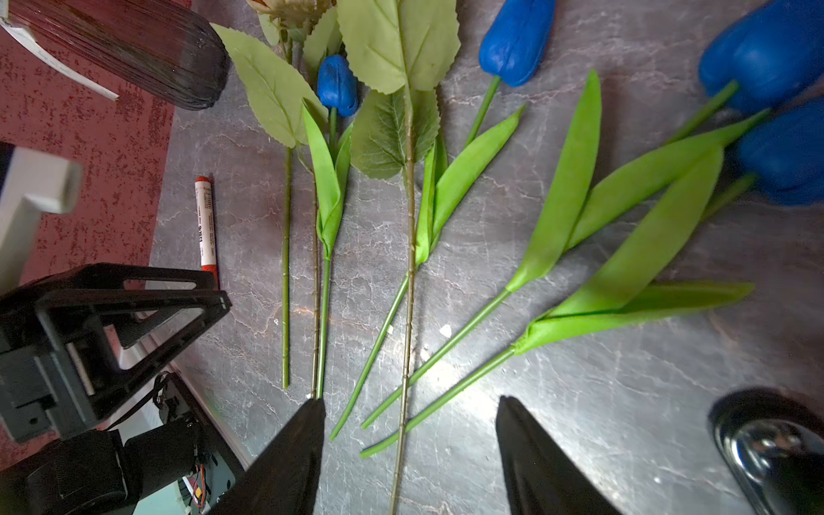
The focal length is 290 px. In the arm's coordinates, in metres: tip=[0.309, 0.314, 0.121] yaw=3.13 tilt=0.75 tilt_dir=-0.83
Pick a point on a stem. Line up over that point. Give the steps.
Stem: at (496, 362)
Where the gripper would land: (497, 345)
Error right in the picture ≈ 0.000 m
Error up in the picture ≈ -0.008 m
Picture right, in the arm's axes = (cos(yaw), sin(yaw)) = (cos(3.13), sin(3.13)) = (-1.000, 0.012)
Picture up, in the arm's axes = (-sin(yaw), cos(yaw)) = (-0.012, -1.000)
Move = error right × picture right + error up × picture up = 0.000 × (-1.000, 0.012) + (-0.008) × (-0.012, -1.000) = (0.000, 0.008) m
New position = tip + move = (0.309, 0.314) + (0.000, 0.008) = (0.309, 0.322) m
Distance to move = √(0.000² + 0.008²) = 0.008 m
Lined up before the move (within 0.02 m)? 0.008 < 0.02, so yes
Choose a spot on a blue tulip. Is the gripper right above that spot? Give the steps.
Blue tulip: at (336, 79)
Where the gripper would land: (497, 345)
Error right in the picture ≈ -0.112 m
Error up in the picture ≈ 0.183 m
Picture right, in the arm's axes = (cos(yaw), sin(yaw)) = (cos(3.13), sin(3.13)) = (-1.000, 0.012)
Picture up, in the arm's axes = (-sin(yaw), cos(yaw)) = (-0.012, -1.000)
Move = error right × picture right + error up × picture up = -0.112 × (-1.000, 0.012) + 0.183 × (-0.012, -1.000) = (0.110, -0.184) m
New position = tip + move = (0.309, 0.314) + (0.110, -0.184) = (0.419, 0.130) m
Distance to move = √(0.110² + (-0.184)²) = 0.214 m
Lined up (within 0.02 m)? 0.214 ≥ 0.02, so no
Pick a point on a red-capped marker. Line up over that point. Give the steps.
Red-capped marker: at (201, 183)
Where the gripper would land: (497, 345)
Error right in the picture ≈ -0.357 m
Error up in the picture ≈ 0.144 m
Picture right, in the arm's axes = (cos(yaw), sin(yaw)) = (cos(3.13), sin(3.13)) = (-1.000, 0.012)
Picture up, in the arm's axes = (-sin(yaw), cos(yaw)) = (-0.012, -1.000)
Move = error right × picture right + error up × picture up = -0.357 × (-1.000, 0.012) + 0.144 × (-0.012, -1.000) = (0.355, -0.148) m
New position = tip + move = (0.309, 0.314) + (0.355, -0.148) = (0.664, 0.166) m
Distance to move = √(0.355² + (-0.148)²) = 0.385 m
Lined up before the move (within 0.02 m)? 0.385 ≥ 0.02, so no
